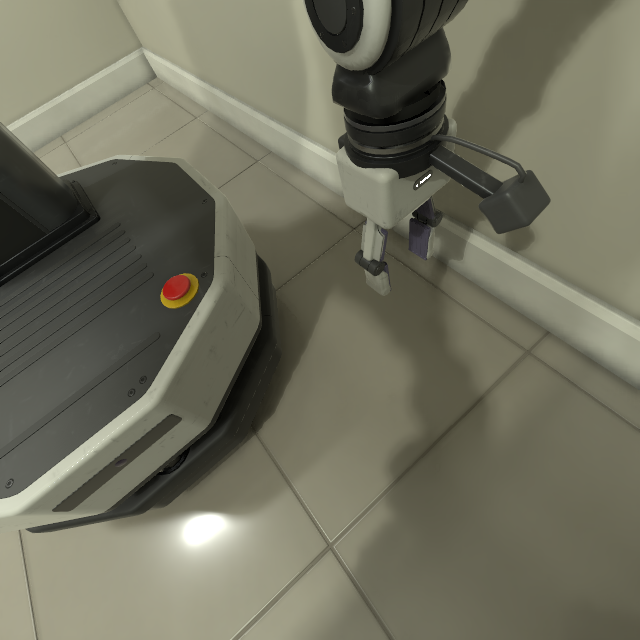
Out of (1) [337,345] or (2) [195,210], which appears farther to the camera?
(1) [337,345]

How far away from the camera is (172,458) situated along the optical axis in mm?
401

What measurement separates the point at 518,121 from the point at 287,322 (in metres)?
0.45

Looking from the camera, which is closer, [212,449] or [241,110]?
[212,449]

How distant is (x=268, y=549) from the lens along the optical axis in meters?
0.46

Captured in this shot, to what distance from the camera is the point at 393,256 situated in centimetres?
65.4

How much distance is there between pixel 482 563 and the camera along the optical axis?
1.309 ft

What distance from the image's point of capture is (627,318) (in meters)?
0.40

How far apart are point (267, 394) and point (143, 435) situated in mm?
251

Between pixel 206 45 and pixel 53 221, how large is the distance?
0.69 m

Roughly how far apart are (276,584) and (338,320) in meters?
0.40

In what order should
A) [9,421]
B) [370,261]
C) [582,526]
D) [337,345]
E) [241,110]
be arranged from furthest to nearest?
[241,110], [337,345], [582,526], [9,421], [370,261]

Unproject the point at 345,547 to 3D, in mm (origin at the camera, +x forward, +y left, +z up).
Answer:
(437, -34, -302)

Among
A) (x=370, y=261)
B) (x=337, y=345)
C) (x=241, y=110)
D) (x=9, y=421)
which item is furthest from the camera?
(x=241, y=110)

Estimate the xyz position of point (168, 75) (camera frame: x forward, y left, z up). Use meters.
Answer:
(1.230, 0.565, 0.912)

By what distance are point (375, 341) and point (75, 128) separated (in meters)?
1.51

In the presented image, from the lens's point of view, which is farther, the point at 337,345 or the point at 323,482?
the point at 337,345

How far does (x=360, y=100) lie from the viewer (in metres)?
0.18

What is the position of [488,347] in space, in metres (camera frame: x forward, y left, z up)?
(0.524, -0.268, -0.044)

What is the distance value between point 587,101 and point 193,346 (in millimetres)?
441

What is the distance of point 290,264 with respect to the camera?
27.66 inches

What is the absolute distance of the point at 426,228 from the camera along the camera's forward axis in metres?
0.31

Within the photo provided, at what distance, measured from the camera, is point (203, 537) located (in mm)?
482
